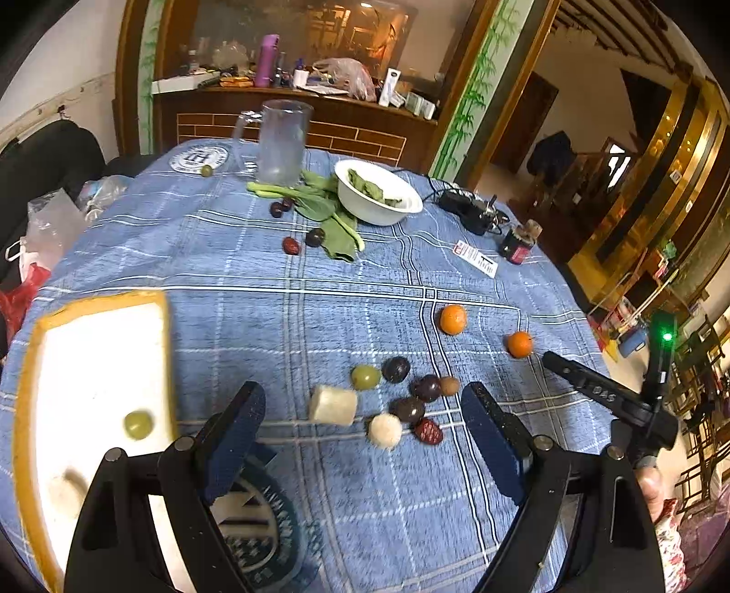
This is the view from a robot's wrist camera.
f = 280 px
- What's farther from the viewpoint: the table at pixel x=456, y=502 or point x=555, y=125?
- Point x=555, y=125, I'd say.
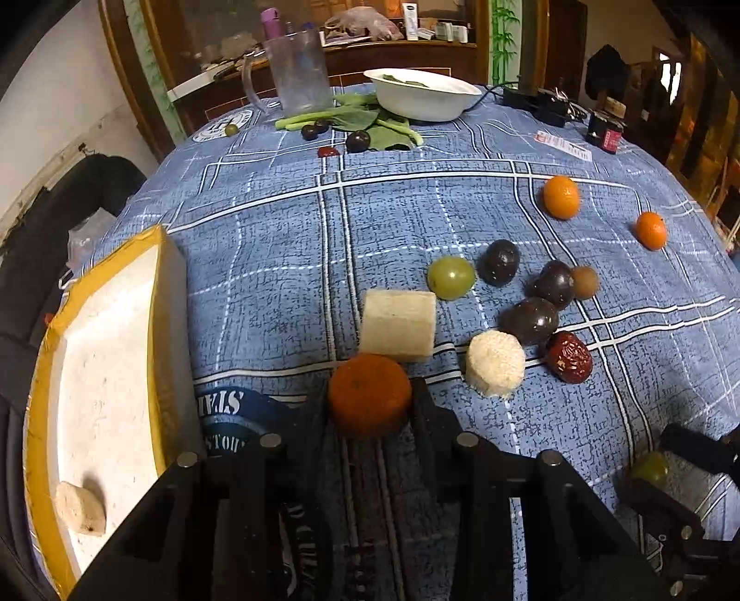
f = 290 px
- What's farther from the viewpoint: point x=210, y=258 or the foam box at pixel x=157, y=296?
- Point x=210, y=258, I'd say.
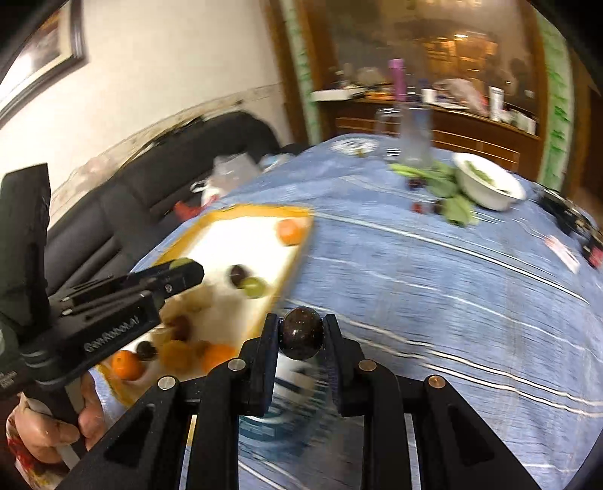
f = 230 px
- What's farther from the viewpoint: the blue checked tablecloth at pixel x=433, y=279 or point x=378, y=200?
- Point x=378, y=200, I'd say.
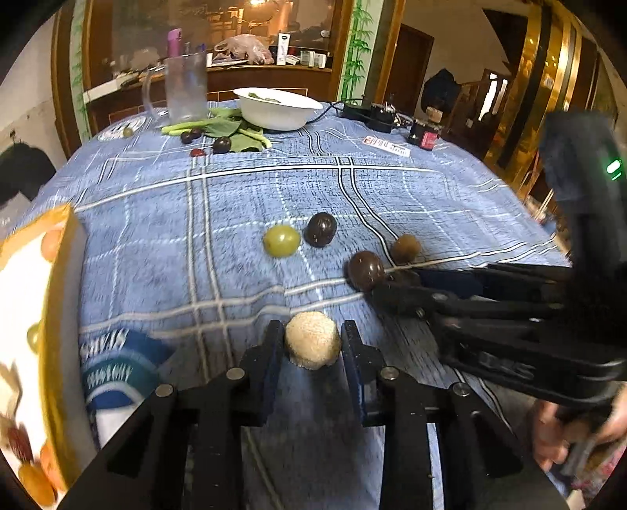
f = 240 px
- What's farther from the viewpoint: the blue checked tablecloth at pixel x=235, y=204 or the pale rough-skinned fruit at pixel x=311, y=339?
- The blue checked tablecloth, I'd say.
